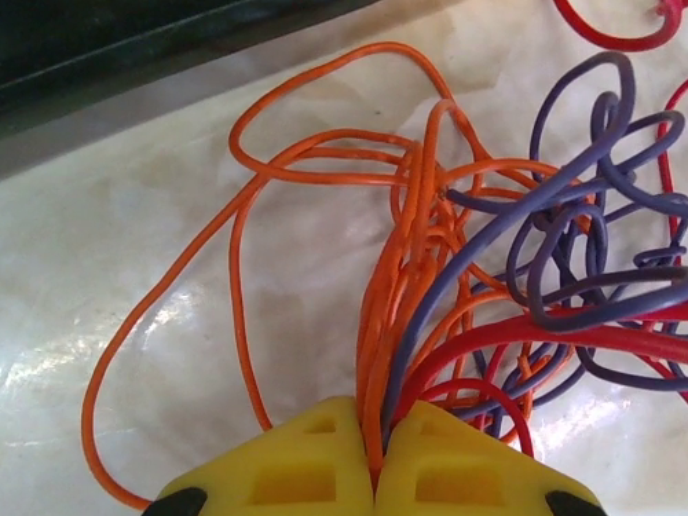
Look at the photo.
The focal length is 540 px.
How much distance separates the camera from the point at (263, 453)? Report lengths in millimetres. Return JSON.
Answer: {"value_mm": 76}
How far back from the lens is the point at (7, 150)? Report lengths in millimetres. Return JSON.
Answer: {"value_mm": 106}
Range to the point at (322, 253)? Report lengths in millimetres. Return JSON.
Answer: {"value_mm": 115}
